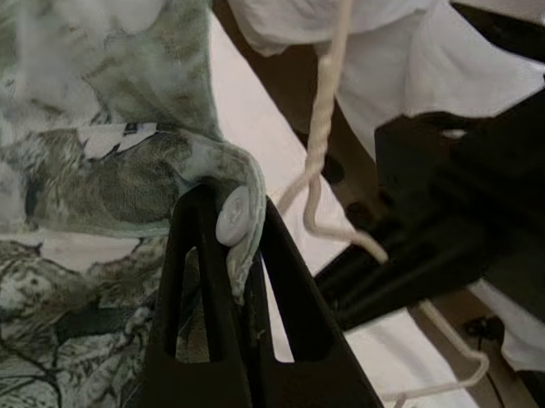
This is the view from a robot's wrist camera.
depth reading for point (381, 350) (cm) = 54.1
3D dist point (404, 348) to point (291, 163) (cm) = 22.4
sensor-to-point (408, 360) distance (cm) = 54.8
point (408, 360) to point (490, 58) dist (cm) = 58.9
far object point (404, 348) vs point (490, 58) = point (490, 58)
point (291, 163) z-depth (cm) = 60.7
